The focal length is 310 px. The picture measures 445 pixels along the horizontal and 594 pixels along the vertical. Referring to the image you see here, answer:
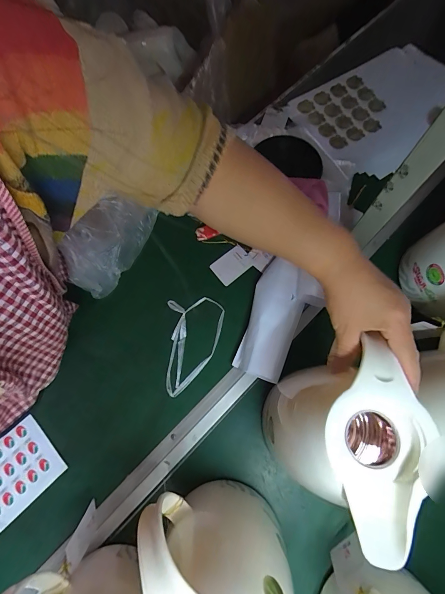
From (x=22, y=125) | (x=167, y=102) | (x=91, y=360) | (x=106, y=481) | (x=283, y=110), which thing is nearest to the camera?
(x=22, y=125)

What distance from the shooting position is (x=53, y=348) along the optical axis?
34.7 centimetres

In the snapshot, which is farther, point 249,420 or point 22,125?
point 249,420

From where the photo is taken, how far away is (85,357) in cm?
51.1

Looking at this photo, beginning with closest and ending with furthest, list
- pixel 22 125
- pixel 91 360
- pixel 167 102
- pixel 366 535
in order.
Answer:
pixel 22 125, pixel 366 535, pixel 167 102, pixel 91 360

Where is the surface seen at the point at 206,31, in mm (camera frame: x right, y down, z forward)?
(-37, -596, 686)

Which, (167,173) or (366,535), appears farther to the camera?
(167,173)

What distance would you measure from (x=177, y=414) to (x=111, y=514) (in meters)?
0.161

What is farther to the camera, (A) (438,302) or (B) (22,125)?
(A) (438,302)

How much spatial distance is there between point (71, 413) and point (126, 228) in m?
0.318

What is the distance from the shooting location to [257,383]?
1.609 ft

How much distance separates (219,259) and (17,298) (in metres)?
0.348

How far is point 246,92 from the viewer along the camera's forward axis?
0.910 metres

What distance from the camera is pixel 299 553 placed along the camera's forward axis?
0.447 metres

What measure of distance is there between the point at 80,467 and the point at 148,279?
317 mm

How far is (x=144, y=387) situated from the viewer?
49.8 cm

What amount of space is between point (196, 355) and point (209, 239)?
0.703 ft

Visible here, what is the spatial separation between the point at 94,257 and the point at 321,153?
18.34 inches

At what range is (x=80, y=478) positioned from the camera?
466mm

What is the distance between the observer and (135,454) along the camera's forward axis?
0.474 meters

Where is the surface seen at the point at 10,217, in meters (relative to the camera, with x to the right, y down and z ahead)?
(-0.148, -0.056, 0.214)

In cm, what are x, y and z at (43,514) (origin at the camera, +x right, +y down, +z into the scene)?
(-26.4, 32.1, 45.1)

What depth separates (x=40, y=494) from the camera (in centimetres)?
46.2
